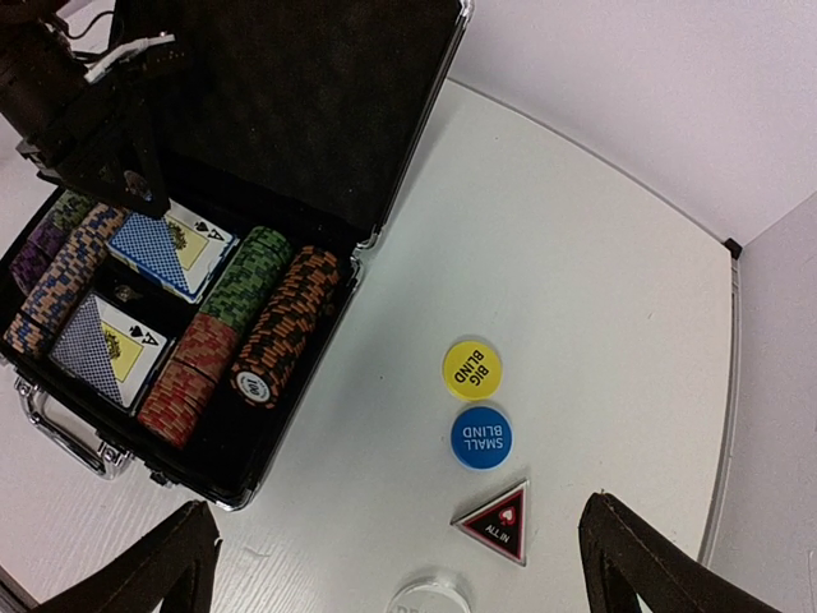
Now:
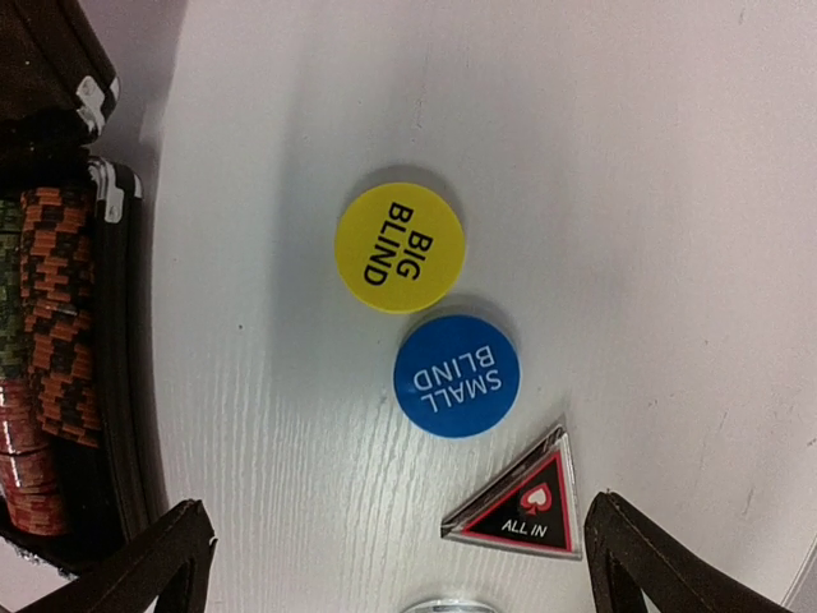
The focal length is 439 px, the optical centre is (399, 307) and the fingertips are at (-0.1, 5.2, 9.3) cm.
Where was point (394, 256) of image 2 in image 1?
[470, 372]
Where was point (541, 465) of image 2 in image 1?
[513, 495]
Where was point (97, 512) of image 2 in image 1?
[208, 450]
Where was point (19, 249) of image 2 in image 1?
[289, 270]
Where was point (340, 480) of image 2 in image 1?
[406, 474]
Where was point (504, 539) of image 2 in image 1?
[485, 537]
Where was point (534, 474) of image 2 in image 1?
[508, 499]
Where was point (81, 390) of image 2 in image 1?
[292, 360]
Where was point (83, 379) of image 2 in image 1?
[296, 356]
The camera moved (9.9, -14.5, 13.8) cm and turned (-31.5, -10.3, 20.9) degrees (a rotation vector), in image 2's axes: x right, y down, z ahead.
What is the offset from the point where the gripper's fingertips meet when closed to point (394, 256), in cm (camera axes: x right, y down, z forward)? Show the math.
In image 1: (470, 372)
Lens distortion: small
Corrected for the turn = (470, 372) rotated by (31.5, 10.3, -20.9) degrees = (538, 69)
Parallax in y = 69 - 256 = -187 px
Pixels from centre = 69 - 307 = -238 px
Depth = (focal length * move down - pixels from centre * move ahead) / parallax = (439 * (-14.5) - (-238) * 13.8) / (-187) = (-6365.5 - (-3284.4)) / (-187) = -3081.1 / (-187) = 16.5 cm
Right of the camera = (x - centre x) * depth / focal length = (394 - 399) * 16.5 / 439 = -0.2 cm
Down from the camera = (y - centre y) * depth / focal length = (256 - 307) * 16.5 / 439 = -1.9 cm
From the fingertips = (right, down, depth) - fingertips = (-0.2, -1.9, 16.5) - (-0.1, 5.2, 9.3) = (-0.1, -7.1, 7.2) cm
Would closing now pinch that exact spot? no
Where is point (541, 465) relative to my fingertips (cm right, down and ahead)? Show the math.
In image 1: (513, 495)
Lens distortion: large, but it mostly cancels out here
Corrected for the turn = (513, 495) rotated by (31.5, 10.3, -20.9) degrees = (612, 183)
Parallax in y = 183 - 465 = -282 px
Pixels from centre = 183 - 307 = -124 px
Depth = (focal length * move down - pixels from centre * move ahead) / parallax = (439 * (-14.5) - (-124) * 13.8) / (-282) = (-6365.5 - (-1711.2)) / (-282) = -4654.3 / (-282) = 16.5 cm
Right of the camera ≈ 5.8 cm
Down from the camera ≈ 6.5 cm
From the fingertips = (right, down, depth) - fingertips = (5.8, 6.5, 16.5) - (-0.1, 5.2, 9.3) = (5.9, 1.3, 7.2) cm
Would closing now pinch that exact spot? no
